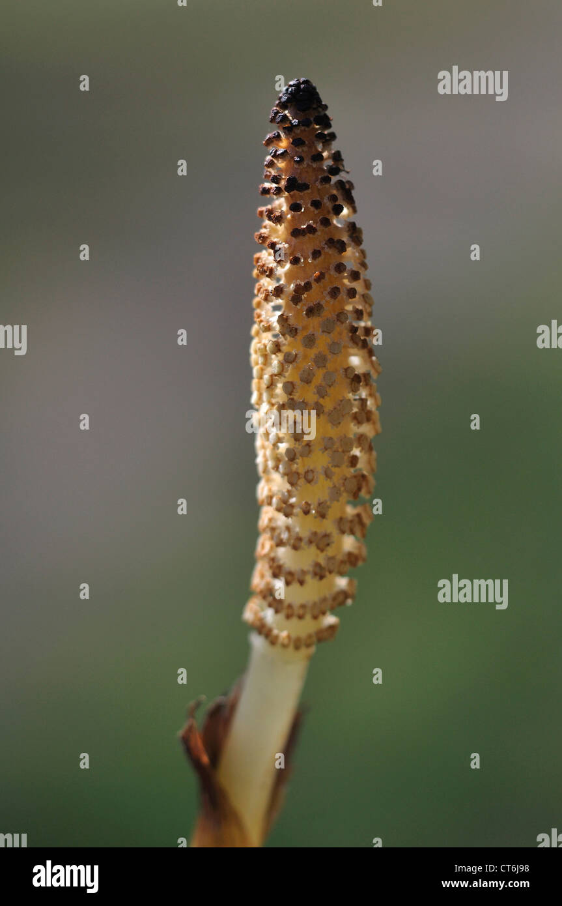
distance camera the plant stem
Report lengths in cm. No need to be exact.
7 centimetres
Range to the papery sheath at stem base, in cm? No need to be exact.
7 centimetres
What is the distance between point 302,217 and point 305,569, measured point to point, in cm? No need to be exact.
2 centimetres
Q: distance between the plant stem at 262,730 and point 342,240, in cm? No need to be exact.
3 centimetres
